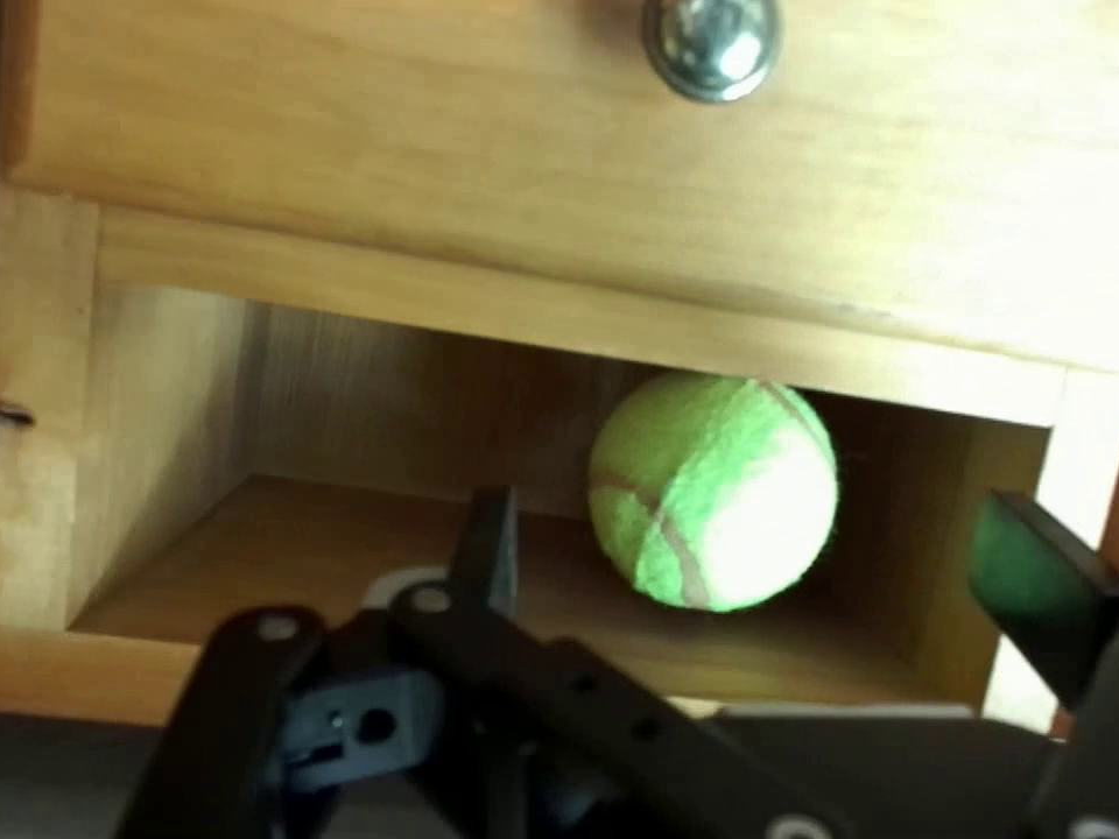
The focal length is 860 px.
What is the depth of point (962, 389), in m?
0.177
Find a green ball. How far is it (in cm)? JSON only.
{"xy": [713, 495], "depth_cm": 20.2}
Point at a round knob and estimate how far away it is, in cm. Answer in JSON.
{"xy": [713, 47], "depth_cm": 12.5}
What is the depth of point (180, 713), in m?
0.092
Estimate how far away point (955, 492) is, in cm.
21.5
